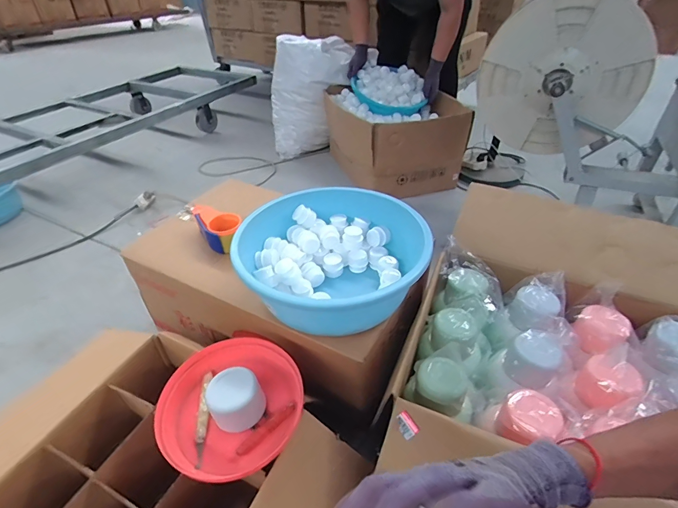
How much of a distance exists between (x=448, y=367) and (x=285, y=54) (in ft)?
5.51

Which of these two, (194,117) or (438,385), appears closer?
(438,385)

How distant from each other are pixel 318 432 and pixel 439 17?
1653 mm

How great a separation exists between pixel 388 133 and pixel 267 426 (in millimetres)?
1168

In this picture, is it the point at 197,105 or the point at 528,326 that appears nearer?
the point at 528,326

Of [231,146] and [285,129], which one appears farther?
[231,146]

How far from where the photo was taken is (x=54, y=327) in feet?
3.65

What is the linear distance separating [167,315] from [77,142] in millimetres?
1344

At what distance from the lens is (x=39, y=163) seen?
1.72 metres

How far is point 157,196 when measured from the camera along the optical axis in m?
1.63

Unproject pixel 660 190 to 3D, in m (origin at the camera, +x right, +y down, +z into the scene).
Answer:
(0.913, -0.182, 1.080)

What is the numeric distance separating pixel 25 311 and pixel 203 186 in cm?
94.3

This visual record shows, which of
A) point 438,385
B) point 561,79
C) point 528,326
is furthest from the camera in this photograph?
point 561,79

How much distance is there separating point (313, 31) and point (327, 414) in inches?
92.50

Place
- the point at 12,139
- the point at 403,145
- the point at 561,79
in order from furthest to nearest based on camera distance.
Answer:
the point at 12,139
the point at 403,145
the point at 561,79

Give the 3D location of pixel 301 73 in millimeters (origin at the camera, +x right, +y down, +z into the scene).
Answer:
(-179, -854, 1782)

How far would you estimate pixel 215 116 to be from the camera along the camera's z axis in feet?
7.44

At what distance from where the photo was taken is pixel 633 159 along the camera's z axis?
1.19 metres

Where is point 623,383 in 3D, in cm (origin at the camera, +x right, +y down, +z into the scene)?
(45.3, 20.7, 60.4)

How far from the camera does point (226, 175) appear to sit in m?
1.86

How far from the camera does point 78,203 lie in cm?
174.8

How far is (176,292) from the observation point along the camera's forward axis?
859 millimetres

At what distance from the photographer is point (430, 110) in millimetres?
1754
